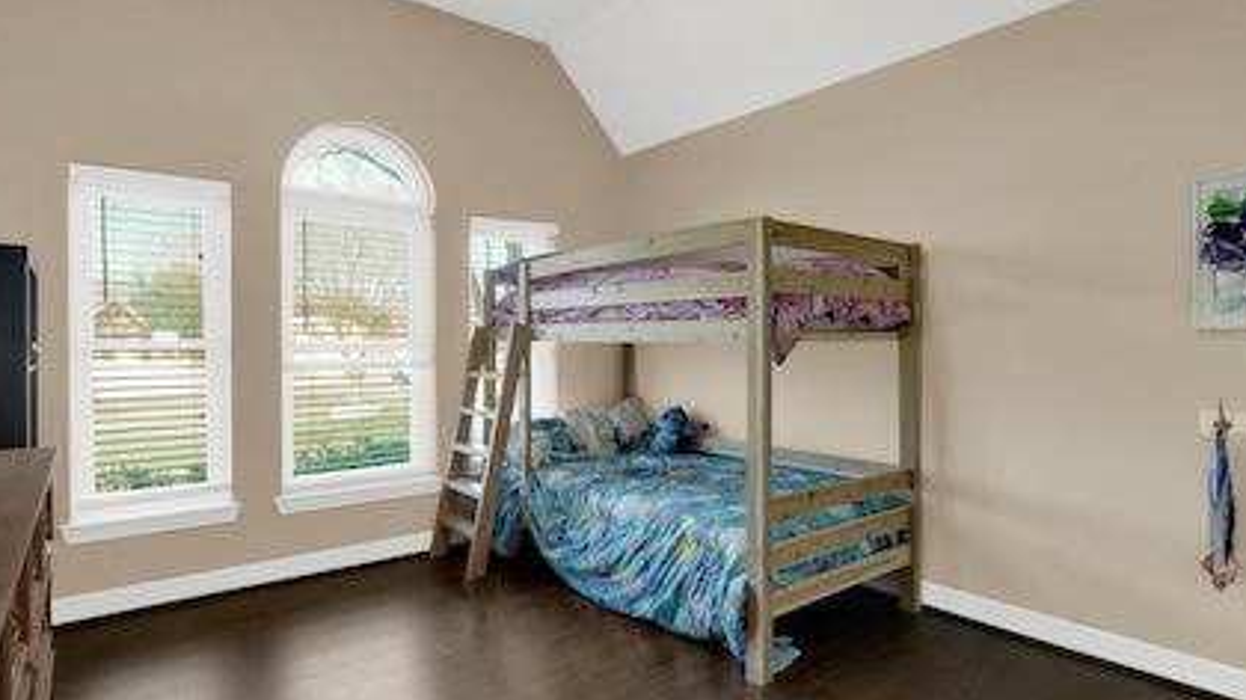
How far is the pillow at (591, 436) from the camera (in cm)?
438.7
